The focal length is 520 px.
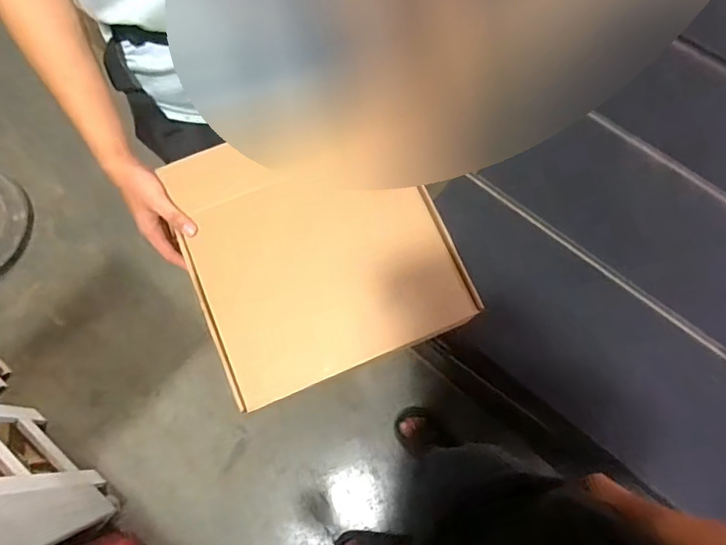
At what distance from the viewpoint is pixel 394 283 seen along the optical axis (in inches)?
27.45

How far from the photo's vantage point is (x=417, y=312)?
26.73 inches

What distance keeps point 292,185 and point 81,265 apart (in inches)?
48.43

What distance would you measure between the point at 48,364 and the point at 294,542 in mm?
876

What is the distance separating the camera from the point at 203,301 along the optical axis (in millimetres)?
654

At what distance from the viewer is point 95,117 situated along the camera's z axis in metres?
0.647

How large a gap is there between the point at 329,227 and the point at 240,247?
0.413 ft

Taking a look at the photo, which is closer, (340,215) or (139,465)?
(340,215)

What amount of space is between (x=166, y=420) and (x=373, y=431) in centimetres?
60.4

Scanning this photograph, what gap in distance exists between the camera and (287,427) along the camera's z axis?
1468 millimetres

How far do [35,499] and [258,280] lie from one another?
767mm

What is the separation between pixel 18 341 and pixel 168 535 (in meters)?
0.701

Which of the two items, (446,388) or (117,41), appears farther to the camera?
(446,388)

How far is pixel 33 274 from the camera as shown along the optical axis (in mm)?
1642

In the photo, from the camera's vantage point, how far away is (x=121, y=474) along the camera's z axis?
147.7 centimetres

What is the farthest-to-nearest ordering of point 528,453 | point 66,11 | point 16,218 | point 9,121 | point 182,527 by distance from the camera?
point 9,121
point 16,218
point 182,527
point 528,453
point 66,11

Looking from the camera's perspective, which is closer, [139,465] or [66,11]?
[66,11]

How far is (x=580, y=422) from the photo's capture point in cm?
90.5

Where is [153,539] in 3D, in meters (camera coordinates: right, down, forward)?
(-0.575, 0.736, 1.439)

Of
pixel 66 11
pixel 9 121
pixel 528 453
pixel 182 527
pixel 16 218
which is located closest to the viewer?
pixel 66 11

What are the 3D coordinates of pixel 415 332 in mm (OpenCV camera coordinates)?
(69, 78, 674)

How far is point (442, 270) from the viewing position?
2.239ft

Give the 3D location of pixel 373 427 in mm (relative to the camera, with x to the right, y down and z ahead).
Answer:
(30, 438, 1474)
